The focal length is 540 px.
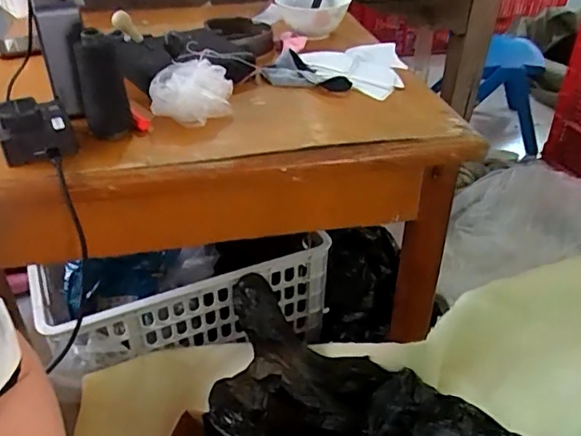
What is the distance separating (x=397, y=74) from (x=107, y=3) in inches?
30.27

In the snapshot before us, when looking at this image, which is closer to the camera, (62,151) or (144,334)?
(62,151)

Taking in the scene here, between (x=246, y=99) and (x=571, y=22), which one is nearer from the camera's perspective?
(x=246, y=99)

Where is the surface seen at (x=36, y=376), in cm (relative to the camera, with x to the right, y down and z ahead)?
(-17.5, 10.9, 36.8)

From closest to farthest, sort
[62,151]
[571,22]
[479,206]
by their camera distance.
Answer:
1. [62,151]
2. [479,206]
3. [571,22]

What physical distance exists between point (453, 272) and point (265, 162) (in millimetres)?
803

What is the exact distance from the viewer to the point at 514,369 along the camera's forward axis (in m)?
0.99

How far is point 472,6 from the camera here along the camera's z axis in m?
1.13

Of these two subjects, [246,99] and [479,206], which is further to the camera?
[479,206]

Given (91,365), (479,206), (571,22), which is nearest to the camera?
(91,365)

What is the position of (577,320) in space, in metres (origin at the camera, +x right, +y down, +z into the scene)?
(0.560, 0.201, 1.064)

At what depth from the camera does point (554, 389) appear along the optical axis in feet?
3.18

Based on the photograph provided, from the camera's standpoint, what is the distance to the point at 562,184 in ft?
4.18

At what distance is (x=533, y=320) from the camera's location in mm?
1056

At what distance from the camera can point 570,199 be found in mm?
1261

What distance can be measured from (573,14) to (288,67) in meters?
1.77

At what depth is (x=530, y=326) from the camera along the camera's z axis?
1.05 meters

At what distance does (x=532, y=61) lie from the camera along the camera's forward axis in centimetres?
201.6

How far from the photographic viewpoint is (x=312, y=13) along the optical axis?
0.86m

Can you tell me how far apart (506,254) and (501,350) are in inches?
12.50

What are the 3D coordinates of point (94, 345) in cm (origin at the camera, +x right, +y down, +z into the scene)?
(-29.5, 19.1, 80.8)

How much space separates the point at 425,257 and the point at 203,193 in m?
0.32

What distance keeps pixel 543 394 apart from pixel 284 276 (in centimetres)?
50.4
